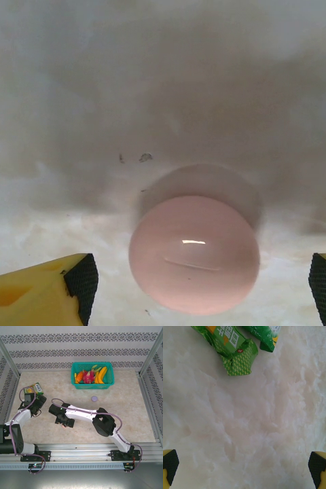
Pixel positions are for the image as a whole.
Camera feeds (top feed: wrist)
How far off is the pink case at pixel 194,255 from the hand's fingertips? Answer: 0.6cm
